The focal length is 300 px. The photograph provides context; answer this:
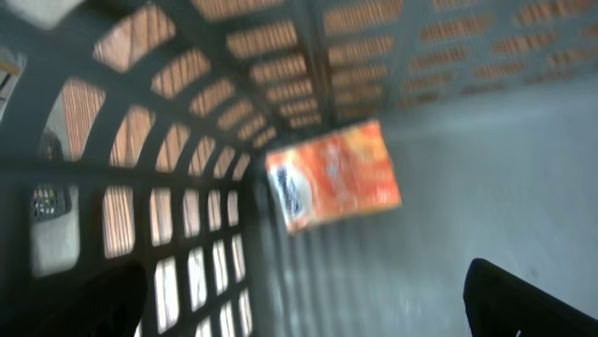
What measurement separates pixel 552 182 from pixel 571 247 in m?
0.042

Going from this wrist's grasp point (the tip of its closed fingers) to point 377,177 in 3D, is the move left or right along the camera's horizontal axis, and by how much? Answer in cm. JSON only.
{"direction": "right", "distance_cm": 4.7}

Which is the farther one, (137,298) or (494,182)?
(494,182)

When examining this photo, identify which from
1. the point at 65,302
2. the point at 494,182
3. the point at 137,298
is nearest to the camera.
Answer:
the point at 65,302

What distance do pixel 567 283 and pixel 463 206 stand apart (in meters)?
0.076

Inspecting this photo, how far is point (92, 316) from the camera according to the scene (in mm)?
74

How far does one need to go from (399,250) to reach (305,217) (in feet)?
0.247

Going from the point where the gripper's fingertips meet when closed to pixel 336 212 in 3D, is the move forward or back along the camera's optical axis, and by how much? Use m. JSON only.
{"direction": "forward", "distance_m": 0.088}

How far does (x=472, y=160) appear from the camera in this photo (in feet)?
0.678

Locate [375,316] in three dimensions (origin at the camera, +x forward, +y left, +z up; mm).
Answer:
(212, -52, -103)

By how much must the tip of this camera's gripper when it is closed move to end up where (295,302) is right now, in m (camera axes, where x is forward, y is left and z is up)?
(0.130, 0.003, -0.065)

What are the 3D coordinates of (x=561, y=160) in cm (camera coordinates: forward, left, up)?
(19.6, -17.0, 0.6)

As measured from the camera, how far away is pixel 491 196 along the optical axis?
202 mm

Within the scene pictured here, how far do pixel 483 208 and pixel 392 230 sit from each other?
6.1cm

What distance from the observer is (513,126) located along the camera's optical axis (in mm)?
204

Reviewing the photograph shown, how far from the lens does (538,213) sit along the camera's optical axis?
0.640 feet

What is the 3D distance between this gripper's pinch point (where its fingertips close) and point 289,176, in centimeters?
10.0

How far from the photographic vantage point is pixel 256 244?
0.770 ft

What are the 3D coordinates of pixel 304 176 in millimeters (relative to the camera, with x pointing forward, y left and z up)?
(187, -2, -4)

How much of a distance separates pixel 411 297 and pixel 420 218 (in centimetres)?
5.4

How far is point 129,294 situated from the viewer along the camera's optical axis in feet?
0.288

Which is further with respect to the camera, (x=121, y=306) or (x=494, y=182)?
(x=494, y=182)

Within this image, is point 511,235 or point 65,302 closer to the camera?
point 65,302

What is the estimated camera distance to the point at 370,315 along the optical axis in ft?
0.698

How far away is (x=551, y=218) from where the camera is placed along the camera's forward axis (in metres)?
0.194

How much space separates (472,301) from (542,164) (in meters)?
0.166

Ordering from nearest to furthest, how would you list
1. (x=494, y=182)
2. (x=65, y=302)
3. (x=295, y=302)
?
(x=65, y=302), (x=494, y=182), (x=295, y=302)
